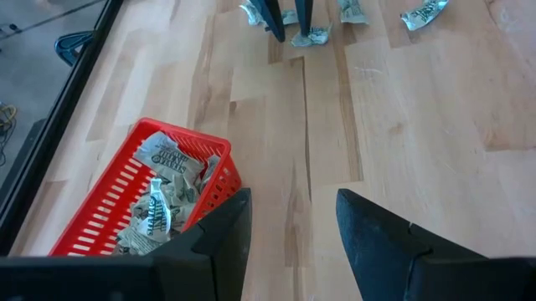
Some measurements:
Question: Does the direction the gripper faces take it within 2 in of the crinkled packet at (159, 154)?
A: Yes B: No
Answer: B

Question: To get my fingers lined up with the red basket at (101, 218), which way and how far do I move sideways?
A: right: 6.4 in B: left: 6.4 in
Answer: B

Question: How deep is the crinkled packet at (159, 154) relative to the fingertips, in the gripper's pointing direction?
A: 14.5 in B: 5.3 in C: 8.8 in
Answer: B

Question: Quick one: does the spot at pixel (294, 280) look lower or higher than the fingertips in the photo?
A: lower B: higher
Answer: A

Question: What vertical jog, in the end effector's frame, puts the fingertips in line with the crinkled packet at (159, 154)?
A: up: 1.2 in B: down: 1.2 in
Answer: B

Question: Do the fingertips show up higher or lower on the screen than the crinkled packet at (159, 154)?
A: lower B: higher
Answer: A

